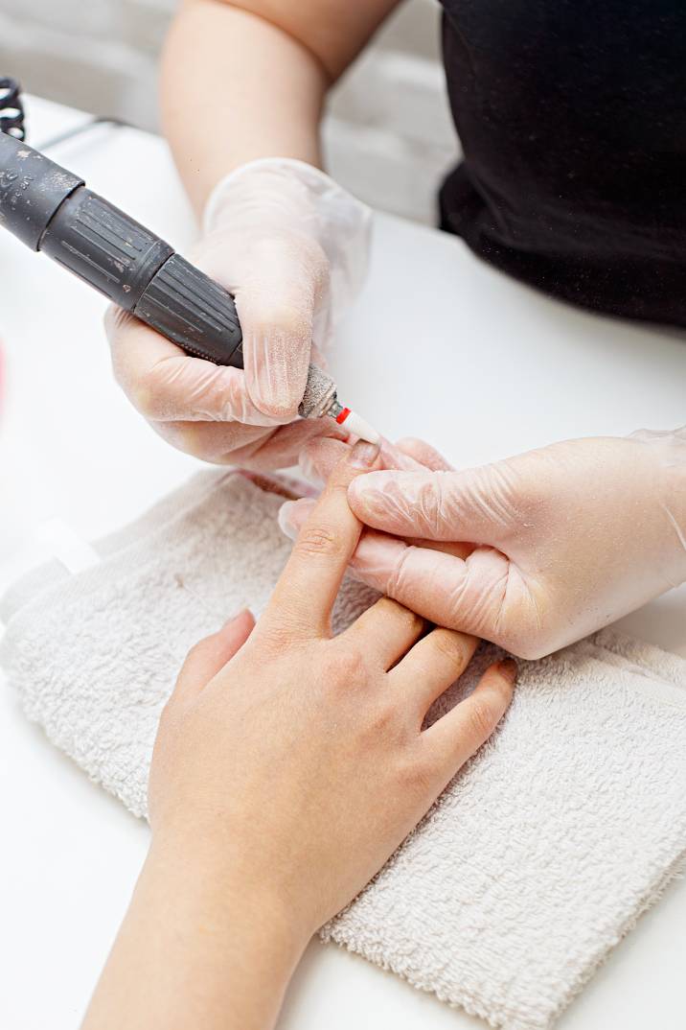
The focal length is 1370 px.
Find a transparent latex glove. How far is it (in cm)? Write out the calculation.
Pixel: (276, 309)
Endpoints: (193, 451), (322, 173)
Span in the image = sqrt((322 - 193)^2 + (451 - 173)^2) = 306 px
Real span ≈ 12.5 cm
Distance from the camera = focal length * real span / span in the image = 1370 * 12.5 / 306 = 56.0 cm
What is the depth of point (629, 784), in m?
0.482
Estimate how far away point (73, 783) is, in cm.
51.1
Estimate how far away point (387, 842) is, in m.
0.472
